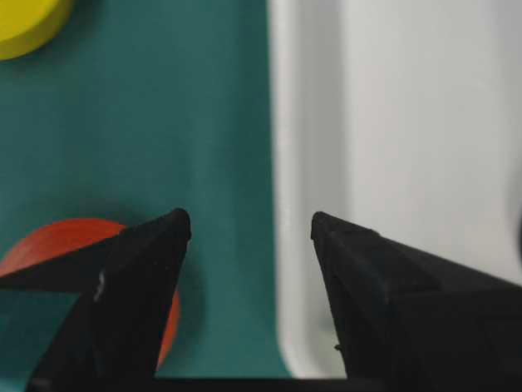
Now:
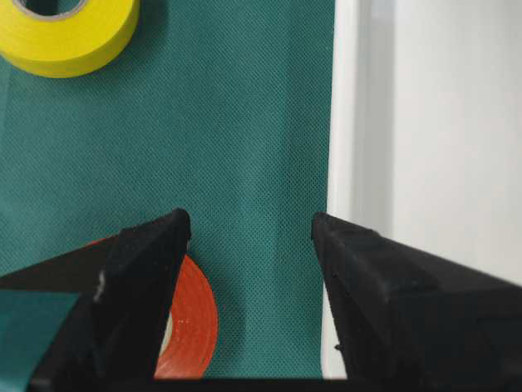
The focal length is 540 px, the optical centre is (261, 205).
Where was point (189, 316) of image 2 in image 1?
hidden
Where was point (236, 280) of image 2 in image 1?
[190, 260]
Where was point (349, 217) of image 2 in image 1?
[295, 192]
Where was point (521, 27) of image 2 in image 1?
out of view
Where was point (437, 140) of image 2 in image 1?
[389, 107]
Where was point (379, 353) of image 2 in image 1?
on the gripper
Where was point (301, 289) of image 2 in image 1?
[256, 265]
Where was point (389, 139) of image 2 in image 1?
[339, 109]
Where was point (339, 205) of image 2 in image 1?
[285, 180]
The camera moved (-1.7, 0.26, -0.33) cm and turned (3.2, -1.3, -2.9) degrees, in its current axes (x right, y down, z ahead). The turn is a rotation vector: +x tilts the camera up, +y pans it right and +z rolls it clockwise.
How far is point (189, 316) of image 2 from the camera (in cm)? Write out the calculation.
In image 1: hidden, so can't triangulate
Depth ≈ 22.3 cm
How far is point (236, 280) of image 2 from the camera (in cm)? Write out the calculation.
In image 1: (190, 260)
Lens distortion: small
Corrected for the turn = (190, 260) rotated by (-3.2, 1.3, 2.9) degrees = (199, 287)
Parallax in x = 199 − 236 = -37 px
Pixels from centre = 199 − 261 = -62 px
Depth = (focal length × move right − pixels from centre × move ahead) / parallax = (540 × (-1.7) − (-62) × (-0.33)) / (-37) = (-918 − 20.46) / (-37) = -938.46 / (-37) = 25.4 cm
